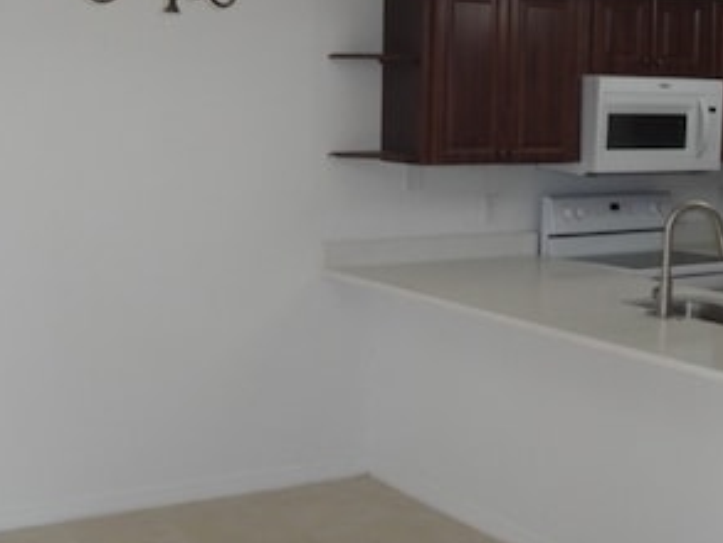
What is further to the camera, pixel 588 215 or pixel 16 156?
pixel 588 215

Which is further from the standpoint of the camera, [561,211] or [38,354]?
[561,211]

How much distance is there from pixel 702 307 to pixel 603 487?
2.38 feet

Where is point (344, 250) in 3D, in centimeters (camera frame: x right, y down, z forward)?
(-7, -8, 527)

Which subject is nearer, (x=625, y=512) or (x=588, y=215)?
(x=625, y=512)

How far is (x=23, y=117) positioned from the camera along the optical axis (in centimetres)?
457

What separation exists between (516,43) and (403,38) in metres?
0.44

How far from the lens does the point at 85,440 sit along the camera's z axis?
15.9 feet

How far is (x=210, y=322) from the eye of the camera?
5041 mm

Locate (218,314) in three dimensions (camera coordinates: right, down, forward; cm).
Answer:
(-54, 16, 505)

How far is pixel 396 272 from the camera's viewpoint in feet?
16.8

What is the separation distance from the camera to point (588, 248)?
5.76 m

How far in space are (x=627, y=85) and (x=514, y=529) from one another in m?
1.80

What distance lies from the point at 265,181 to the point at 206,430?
3.20 ft

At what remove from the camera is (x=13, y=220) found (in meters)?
4.60

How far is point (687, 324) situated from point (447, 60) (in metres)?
1.46

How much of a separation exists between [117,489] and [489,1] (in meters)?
2.29

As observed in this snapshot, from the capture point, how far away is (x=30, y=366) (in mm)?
4715

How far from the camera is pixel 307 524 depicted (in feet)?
15.9

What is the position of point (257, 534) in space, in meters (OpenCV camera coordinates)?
(-0.37, 0.93, 4.75)

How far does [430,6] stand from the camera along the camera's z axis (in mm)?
4920
